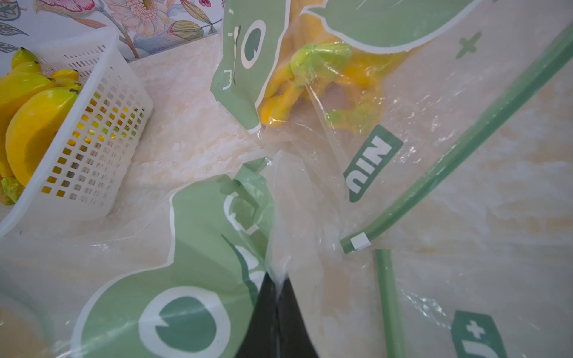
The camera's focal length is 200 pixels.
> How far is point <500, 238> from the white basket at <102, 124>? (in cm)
The distance of point <500, 238> from the white basket at <102, 124> is about 43.2 centimeters.
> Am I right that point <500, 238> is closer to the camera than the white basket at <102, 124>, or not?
yep
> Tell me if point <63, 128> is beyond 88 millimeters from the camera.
yep
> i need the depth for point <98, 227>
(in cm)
The estimated depth of point <98, 227> from the camera is 28.9 centimeters.
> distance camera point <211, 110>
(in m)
In this image, the depth of point <211, 110> is roughly 0.308 meters.
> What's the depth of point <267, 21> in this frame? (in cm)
In camera coordinates, point <267, 21> has a depth of 18.9 centimeters.
